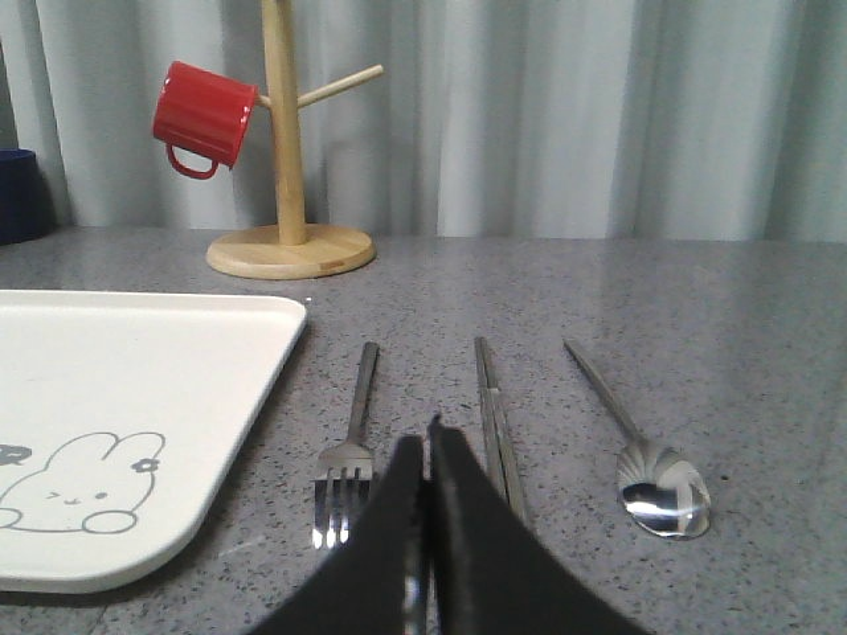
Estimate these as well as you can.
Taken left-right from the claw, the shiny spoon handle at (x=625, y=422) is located 10.0 centimetres right.
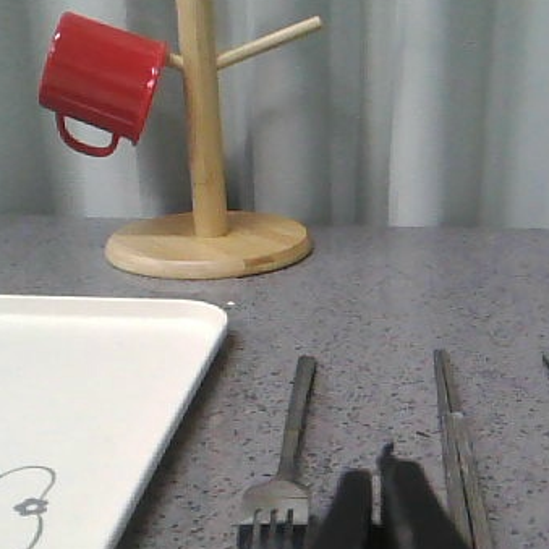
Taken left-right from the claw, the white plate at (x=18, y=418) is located 15.8 centimetres left.
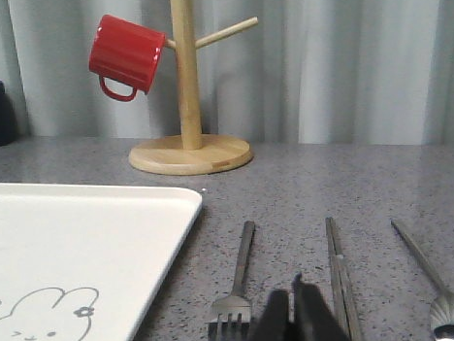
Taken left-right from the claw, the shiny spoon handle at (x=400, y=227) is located 9.3 centimetres right.
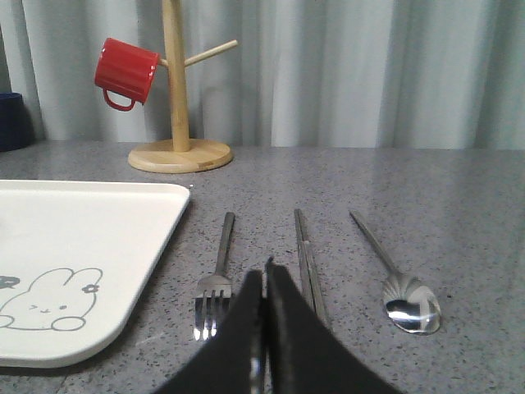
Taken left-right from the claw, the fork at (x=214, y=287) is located 3.6 centimetres left.
